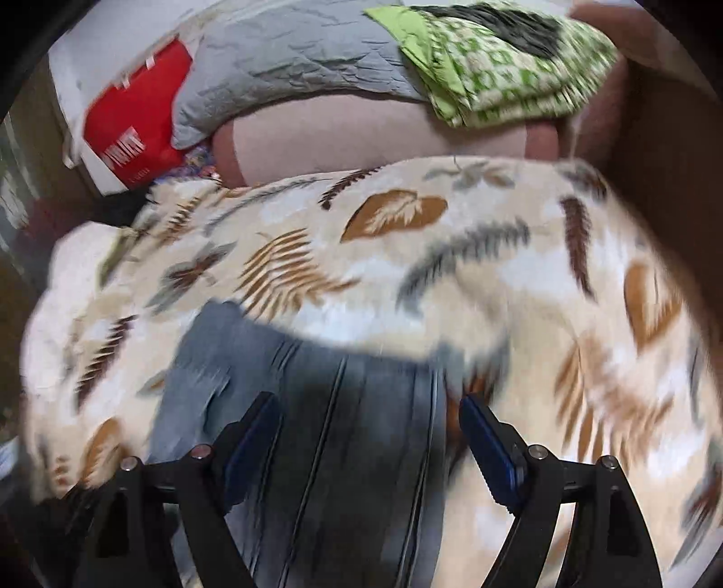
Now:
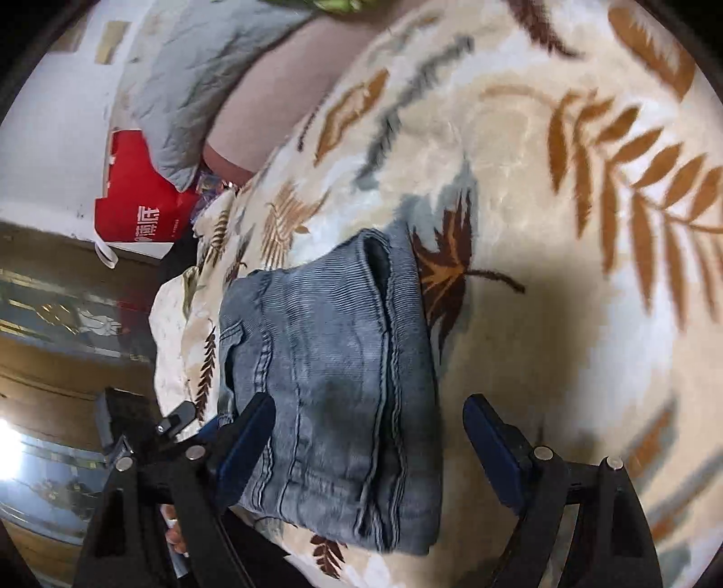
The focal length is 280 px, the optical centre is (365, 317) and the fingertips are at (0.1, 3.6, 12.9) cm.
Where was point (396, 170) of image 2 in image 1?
[439, 311]
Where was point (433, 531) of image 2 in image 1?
out of view
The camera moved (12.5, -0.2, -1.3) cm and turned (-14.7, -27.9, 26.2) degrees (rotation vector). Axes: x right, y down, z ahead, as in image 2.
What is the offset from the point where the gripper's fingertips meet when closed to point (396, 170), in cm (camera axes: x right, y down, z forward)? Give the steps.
Same point in image 1: (439, 311)
Lens distortion: large, but it mostly cancels out here
With the camera's turn undone = (439, 311) rotated by (14.7, 27.9, -26.2) degrees = (594, 140)
Parallax in x = 594 - 396 = 198 px
Pixels from centre = 594 - 365 = 229 px
Depth = (focal length * move right - pixels from centre * move ahead) / parallax = (280 * 12.5 - 229 * (-1.3)) / 198 = (3500 - (-297.7)) / 198 = 3797.7 / 198 = 19.2 cm
Right of the camera ~ 2.4 cm
Down from the camera ~ -11.3 cm
From the fingertips = (right, down, depth) - fingertips = (2.4, -11.3, 19.2) - (0.1, 3.6, 12.9) = (2.3, -14.9, 6.3) cm
If I closed now, would that point be between the fingertips? no
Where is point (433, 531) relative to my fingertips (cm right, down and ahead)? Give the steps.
Same point in image 1: out of view, so can't triangulate
Estimated depth ~ 11.0 cm
Right of the camera ~ 3.5 cm
Down from the camera ~ 11.1 cm
From the fingertips = (right, down, depth) - fingertips = (3.5, 11.1, 11.0) - (0.1, 3.6, 12.9) = (3.4, 7.5, -1.9) cm
If I closed now, would that point be between the fingertips? no
